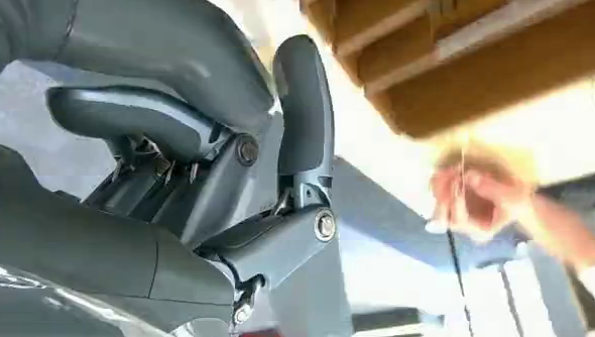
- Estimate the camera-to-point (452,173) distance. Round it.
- 52 cm
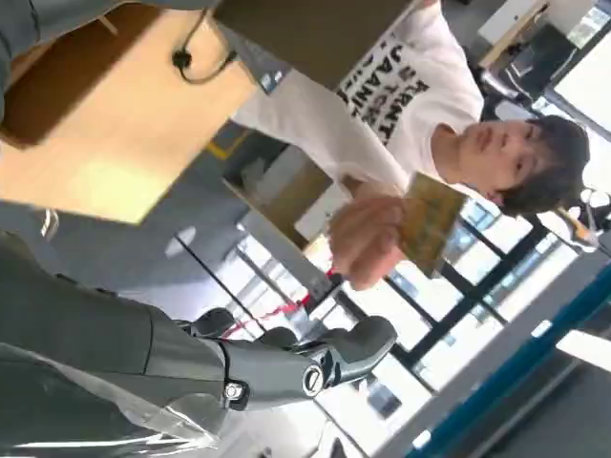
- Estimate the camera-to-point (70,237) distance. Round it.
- 189 cm
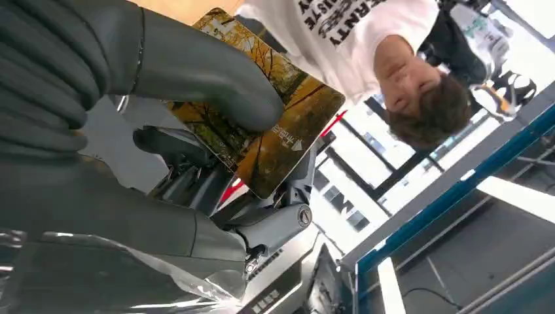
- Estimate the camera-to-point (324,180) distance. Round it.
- 543 cm
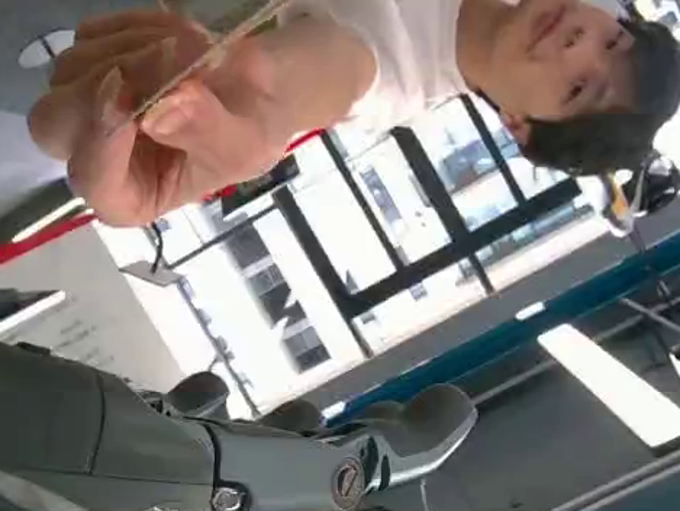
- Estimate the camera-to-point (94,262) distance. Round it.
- 486 cm
